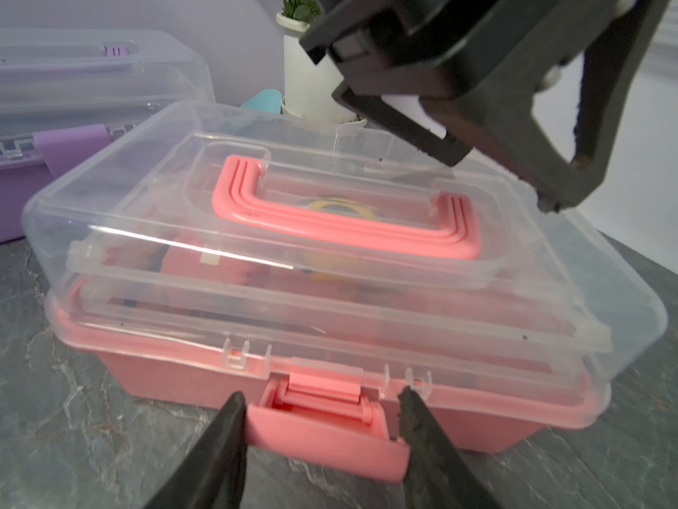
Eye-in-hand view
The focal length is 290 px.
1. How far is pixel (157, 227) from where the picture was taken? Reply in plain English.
The distance from the camera to pixel (157, 227) comes out to 12.1 centimeters.
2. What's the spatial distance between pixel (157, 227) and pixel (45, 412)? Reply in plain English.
The distance separating pixel (157, 227) and pixel (45, 412) is roughly 14.6 centimeters.
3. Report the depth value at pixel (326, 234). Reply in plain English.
The depth of pixel (326, 234) is 12.9 centimeters.
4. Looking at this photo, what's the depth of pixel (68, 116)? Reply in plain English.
The distance from the camera to pixel (68, 116) comes out to 23.7 centimeters.
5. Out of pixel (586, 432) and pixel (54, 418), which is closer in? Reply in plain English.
Between pixel (54, 418) and pixel (586, 432), the nearer to the camera turns out to be pixel (54, 418).
